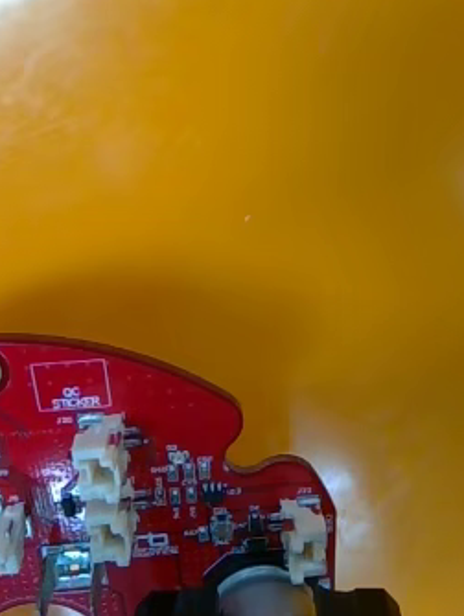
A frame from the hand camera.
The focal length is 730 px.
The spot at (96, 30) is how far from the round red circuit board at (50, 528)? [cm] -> 7.6
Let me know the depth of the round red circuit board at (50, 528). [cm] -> 11.4
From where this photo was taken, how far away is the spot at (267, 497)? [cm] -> 11.3
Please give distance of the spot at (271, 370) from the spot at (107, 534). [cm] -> 4.0
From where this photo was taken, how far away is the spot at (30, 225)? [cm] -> 11.8
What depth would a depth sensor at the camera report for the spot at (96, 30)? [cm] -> 10.7
